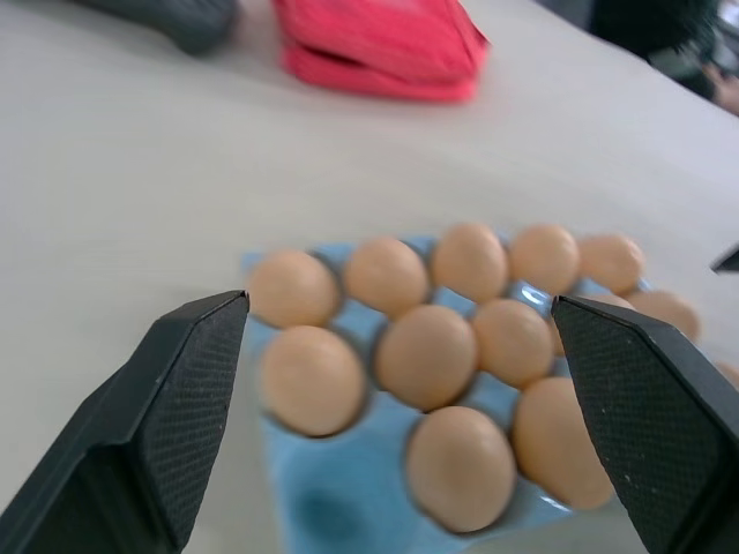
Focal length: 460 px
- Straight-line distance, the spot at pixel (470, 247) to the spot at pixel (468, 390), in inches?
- Just about 2.7 in.
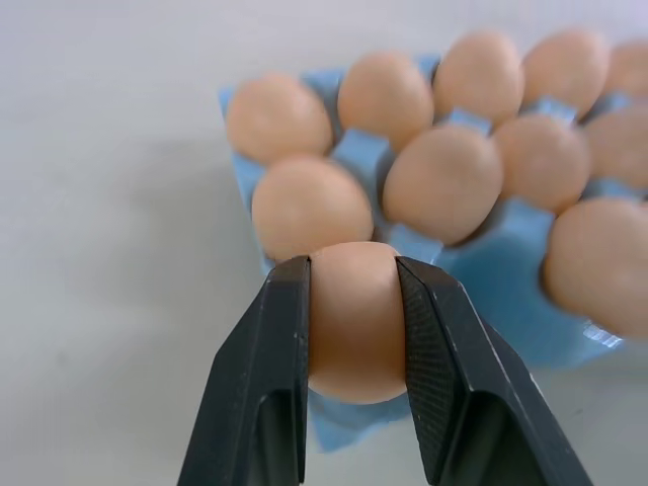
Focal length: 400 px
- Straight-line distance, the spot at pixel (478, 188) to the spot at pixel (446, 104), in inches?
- Just about 2.0 in.
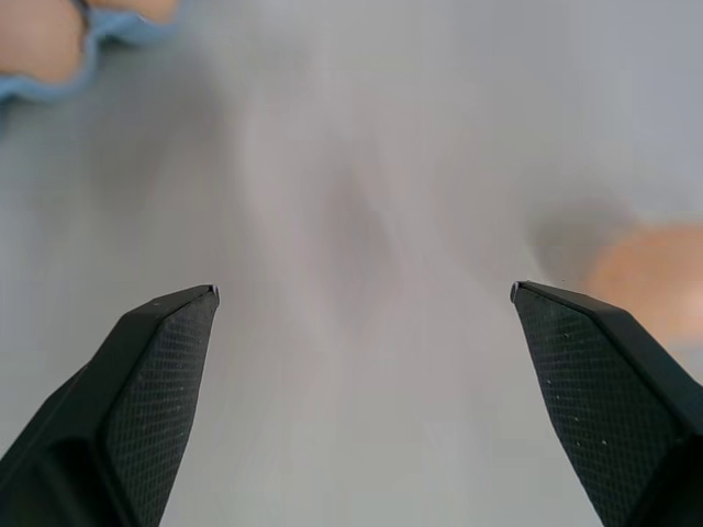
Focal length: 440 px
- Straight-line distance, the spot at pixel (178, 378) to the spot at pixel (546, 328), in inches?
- Just about 2.9 in.
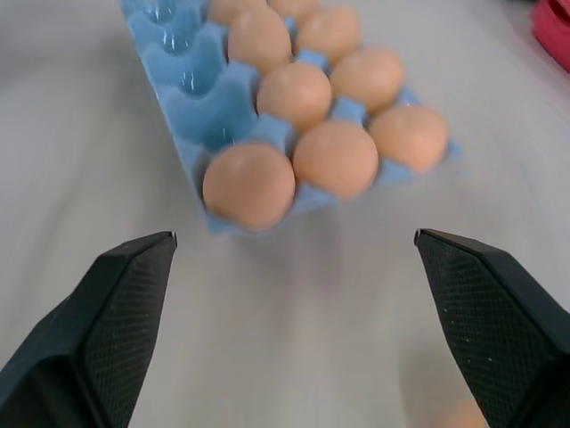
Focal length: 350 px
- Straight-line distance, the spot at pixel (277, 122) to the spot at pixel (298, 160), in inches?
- Just about 1.1 in.
